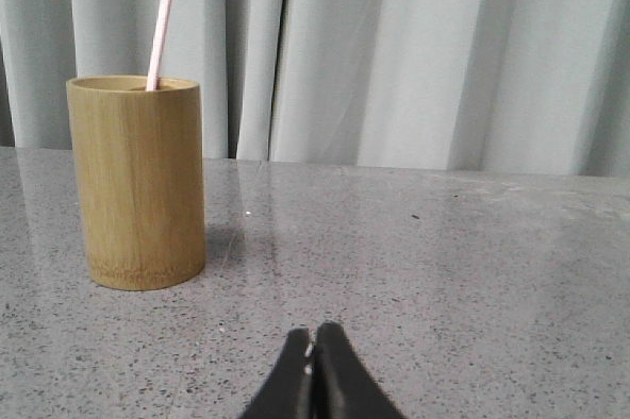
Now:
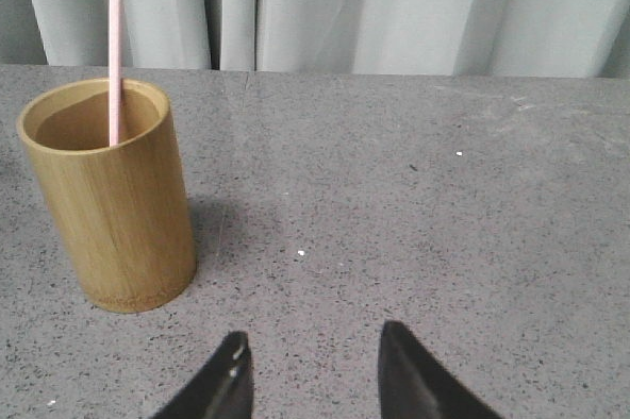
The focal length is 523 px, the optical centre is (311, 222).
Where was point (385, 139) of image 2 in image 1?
[387, 200]
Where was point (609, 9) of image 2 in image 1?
[580, 112]
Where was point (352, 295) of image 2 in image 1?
[359, 288]
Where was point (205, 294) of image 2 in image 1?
[212, 282]
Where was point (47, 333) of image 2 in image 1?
[48, 300]
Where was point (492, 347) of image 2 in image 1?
[505, 328]
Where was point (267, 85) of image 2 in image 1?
[278, 168]
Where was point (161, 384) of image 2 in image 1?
[160, 338]
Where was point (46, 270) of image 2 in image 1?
[55, 262]
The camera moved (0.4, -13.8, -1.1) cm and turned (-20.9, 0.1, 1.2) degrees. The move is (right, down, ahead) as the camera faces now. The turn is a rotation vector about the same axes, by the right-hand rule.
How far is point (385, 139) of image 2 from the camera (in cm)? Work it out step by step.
In image 1: (387, 200)
Lens distortion: small
With the camera's turn undone = (387, 200) rotated by (20.9, -0.1, -1.2) degrees = (390, -5)
Disparity in y = -5 − 139 = -144 px
Pixels from centre = -5 − 222 = -227 px
Depth = (focal length × move down − pixels from centre × move ahead) / disparity = (523 × (-13.8) − (-227) × (-1.1)) / (-144) = (-7217.4 − 249.7) / (-144) = -7467.1 / (-144) = 51.9 cm
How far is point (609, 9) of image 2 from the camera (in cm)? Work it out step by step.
In image 1: (580, 112)
Lens distortion: small
With the camera's turn undone = (580, 112) rotated by (20.9, -0.1, -1.2) degrees = (618, -122)
Disparity in y = -122 − 9 = -131 px
Pixels from centre = -122 − 222 = -344 px
Depth = (focal length × move down − pixels from centre × move ahead) / disparity = (523 × (-13.8) − (-344) × (-1.1)) / (-131) = (-7217.4 − 378.4) / (-131) = -7595.8 / (-131) = 58.0 cm
